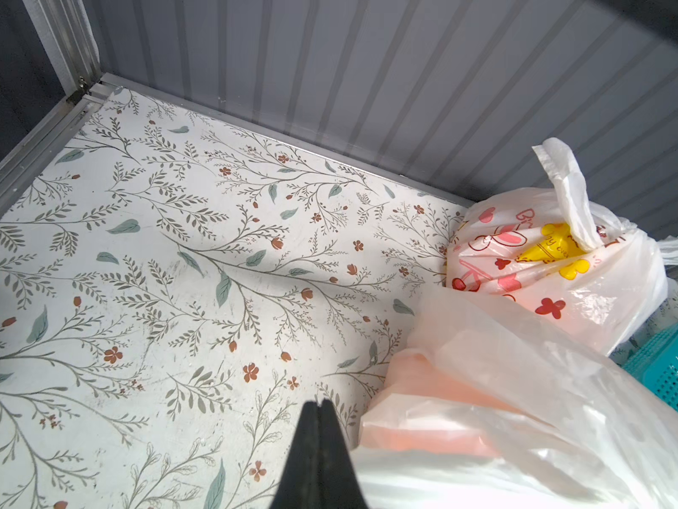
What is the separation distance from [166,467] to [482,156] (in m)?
0.577

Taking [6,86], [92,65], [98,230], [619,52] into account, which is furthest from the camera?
[92,65]

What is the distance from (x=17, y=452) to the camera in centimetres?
20.0

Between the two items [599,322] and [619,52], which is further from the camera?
[619,52]

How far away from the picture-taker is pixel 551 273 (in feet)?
1.106

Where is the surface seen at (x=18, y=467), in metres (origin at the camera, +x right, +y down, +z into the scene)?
(-0.245, 0.152, 0.197)

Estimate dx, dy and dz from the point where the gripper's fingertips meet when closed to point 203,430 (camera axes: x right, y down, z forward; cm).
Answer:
(-11.6, 10.0, 15.5)

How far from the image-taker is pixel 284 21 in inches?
14.48

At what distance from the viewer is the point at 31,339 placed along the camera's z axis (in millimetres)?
232

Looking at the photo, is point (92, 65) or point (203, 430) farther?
point (92, 65)

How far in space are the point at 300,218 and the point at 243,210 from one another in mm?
77

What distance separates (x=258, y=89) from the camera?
438 mm

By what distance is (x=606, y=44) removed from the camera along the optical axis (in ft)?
1.226

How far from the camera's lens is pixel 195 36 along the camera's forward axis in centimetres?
38.7

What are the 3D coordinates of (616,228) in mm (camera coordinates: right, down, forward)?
(292, -26, 328)

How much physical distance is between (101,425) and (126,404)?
0.85 inches

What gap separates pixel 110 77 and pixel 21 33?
10.4 cm

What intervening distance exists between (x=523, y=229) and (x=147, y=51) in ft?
1.901

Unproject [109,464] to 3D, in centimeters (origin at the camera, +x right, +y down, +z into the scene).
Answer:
(-18.8, 16.0, 21.7)

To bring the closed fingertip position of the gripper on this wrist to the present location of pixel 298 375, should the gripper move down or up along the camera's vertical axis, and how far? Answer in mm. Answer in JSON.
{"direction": "down", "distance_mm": 70}

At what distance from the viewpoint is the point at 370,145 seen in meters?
0.506

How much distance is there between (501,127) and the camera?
0.463 m

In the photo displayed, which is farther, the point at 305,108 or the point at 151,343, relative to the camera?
the point at 305,108

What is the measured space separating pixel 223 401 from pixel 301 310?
0.118 metres

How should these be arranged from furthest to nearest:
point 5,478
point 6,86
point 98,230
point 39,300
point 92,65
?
point 92,65 > point 6,86 > point 98,230 > point 39,300 > point 5,478

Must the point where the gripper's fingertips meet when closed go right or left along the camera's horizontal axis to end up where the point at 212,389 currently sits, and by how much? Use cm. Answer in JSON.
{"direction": "left", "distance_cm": 11.5}

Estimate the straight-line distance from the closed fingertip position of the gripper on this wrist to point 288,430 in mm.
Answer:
215
